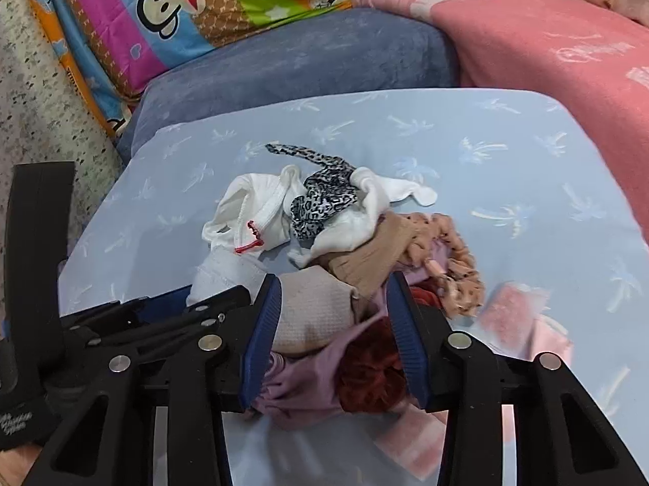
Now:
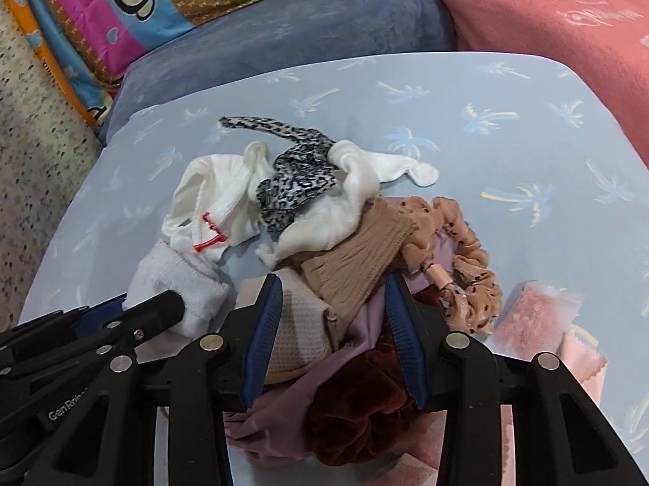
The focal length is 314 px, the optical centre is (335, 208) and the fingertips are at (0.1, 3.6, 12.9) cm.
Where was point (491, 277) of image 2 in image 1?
[476, 275]
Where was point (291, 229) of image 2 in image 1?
[322, 235]
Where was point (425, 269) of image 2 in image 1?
[424, 264]
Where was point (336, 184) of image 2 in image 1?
[356, 202]
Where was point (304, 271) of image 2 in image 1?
[331, 267]
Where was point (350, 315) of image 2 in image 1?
[369, 295]
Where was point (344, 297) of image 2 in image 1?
[365, 282]
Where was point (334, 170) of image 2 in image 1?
[355, 191]
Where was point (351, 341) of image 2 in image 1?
[369, 314]
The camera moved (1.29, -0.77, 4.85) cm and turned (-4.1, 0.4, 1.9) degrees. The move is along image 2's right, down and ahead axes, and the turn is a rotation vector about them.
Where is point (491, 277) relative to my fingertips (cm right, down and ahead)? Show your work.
Same point in image 1: (476, 275)
Lens distortion: noticeable, but triangulation still works here
With the camera's turn undone = (476, 275) rotated by (4.1, -0.4, -1.9) degrees = (473, 247)
Disparity in y = 247 − 277 = -30 px
Pixels from centre = 247 − 208 = 39 px
Depth = (focal length × move down − pixels from centre × move ahead) / disparity = (314 × (-0.77) − 39 × 4.85) / (-30) = (-241.78 − 189.15) / (-30) = -430.93 / (-30) = 14.4 cm
Right of the camera ≈ 8.0 cm
Down from the camera ≈ 3.6 cm
From the fingertips = (right, down, depth) − fingertips = (8.0, 3.6, 14.4) − (0.1, 3.6, 12.9) = (7.9, 0.0, 1.5) cm
Between the fingers? no
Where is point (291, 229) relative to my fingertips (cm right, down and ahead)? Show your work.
Same point in image 1: (322, 235)
Lens distortion: small
With the camera's turn undone = (322, 235) rotated by (4.1, -0.4, -1.9) degrees = (320, 213)
Disparity in x = 320 − 291 = 29 px
Pixels from centre = 320 − 335 = -15 px
Depth = (focal length × move right − pixels from centre × move ahead) / disparity = (314 × 1.29 − (-15) × 4.85) / 29 = (405.06 − (-72.75)) / 29 = 477.81 / 29 = 16.5 cm
Right of the camera = (x − centre x) × depth / focal length = (291 − 335) × 16.5 / 314 = -2.3 cm
Down from the camera = (y − centre y) × depth / focal length = (229 − 208) × 16.5 / 314 = 1.1 cm
From the fingertips = (right, down, depth) − fingertips = (-2.3, 1.1, 16.5) − (0.1, 3.6, 12.9) = (-2.4, -2.5, 3.6) cm
Between the fingers? no
